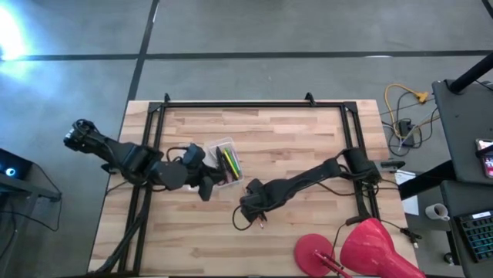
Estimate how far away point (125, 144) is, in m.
0.597
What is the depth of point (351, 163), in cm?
69.6
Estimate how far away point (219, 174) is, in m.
0.692
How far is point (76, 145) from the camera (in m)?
0.662
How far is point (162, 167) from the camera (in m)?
0.537
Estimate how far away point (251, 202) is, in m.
0.772
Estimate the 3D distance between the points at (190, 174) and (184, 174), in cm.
1.6
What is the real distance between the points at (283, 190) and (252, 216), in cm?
21.4
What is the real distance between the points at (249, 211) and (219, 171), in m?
0.170
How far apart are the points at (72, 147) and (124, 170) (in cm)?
21.7
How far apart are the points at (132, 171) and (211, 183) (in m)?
0.189
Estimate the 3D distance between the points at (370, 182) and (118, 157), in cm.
83.8
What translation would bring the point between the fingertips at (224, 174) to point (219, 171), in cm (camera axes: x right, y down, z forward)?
-1.4, -0.9, -0.1
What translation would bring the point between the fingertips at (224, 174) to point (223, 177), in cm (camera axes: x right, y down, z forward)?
-0.3, 0.8, -2.1
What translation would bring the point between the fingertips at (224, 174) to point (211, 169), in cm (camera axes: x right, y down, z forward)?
-3.7, -1.5, -1.2
